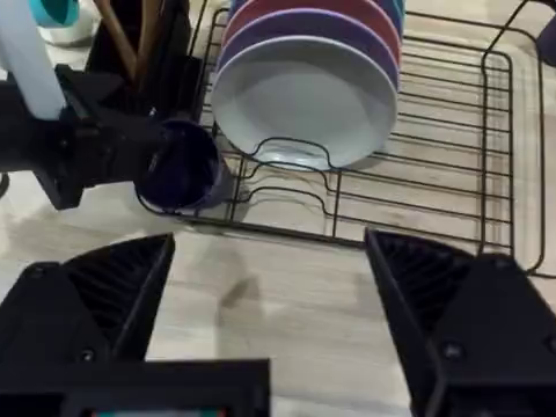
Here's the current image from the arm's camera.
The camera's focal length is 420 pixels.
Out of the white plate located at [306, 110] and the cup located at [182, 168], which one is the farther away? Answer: white plate
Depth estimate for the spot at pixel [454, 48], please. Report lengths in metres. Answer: 0.539
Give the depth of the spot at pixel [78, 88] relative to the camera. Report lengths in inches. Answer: 10.3
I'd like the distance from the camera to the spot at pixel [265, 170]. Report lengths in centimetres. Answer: 47.9
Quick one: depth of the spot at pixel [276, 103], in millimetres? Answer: 416
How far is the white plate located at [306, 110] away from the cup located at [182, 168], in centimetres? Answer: 13.8
